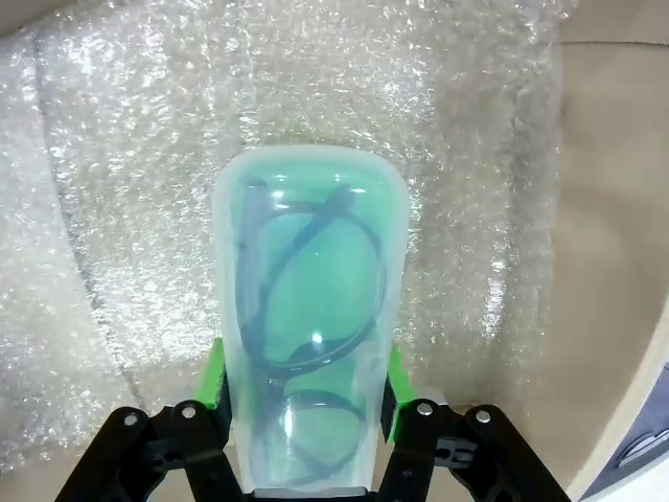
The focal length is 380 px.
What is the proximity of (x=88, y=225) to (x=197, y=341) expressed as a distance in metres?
0.076

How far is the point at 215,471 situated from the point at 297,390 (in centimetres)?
4.7

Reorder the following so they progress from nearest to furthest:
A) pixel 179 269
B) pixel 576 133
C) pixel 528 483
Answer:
pixel 528 483
pixel 576 133
pixel 179 269

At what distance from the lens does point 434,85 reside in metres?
0.132

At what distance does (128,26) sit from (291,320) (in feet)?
0.413

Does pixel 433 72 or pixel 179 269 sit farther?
pixel 179 269

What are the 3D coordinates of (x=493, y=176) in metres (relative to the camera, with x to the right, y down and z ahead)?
(0.064, -0.033, 0.142)

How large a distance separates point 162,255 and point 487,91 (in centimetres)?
15.0

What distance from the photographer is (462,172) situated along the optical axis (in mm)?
145

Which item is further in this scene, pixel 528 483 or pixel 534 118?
pixel 534 118

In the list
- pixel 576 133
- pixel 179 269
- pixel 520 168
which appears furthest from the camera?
pixel 179 269

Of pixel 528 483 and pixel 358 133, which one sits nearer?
pixel 528 483

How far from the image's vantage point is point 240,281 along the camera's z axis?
0.114 metres

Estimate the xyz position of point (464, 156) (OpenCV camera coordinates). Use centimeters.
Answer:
(5.2, -4.1, 14.2)

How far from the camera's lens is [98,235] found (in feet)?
0.482

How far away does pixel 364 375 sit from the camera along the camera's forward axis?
0.120m

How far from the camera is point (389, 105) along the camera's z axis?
13.6cm

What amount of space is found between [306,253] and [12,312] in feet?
0.611

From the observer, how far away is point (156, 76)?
122 mm

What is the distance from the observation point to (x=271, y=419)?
12.0 centimetres

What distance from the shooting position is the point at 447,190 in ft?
0.488

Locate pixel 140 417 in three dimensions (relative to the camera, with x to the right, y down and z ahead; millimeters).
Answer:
(-53, 44, 89)

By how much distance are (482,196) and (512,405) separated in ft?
0.347
